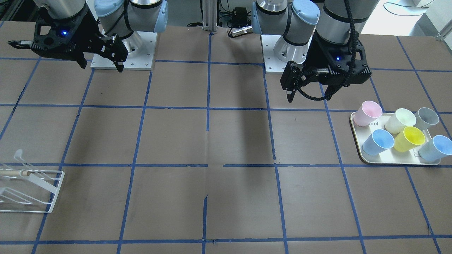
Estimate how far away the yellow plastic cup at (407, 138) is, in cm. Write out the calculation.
Physical size ≈ 6.9 cm
Edge pixels: (403, 129), (411, 147)
Size in pixels = √((411 - 403)² + (147 - 129)²) = 20 px
Focal length ≈ 250 px
Distance = focal length · physical size / size in pixels = 250 · 6.9 / 20 = 86.2 cm
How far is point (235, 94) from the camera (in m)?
1.009
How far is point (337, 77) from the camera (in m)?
0.409
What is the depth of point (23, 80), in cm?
99.4
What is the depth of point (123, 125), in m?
0.913
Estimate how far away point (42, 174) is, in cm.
78.8
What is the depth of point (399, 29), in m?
2.735
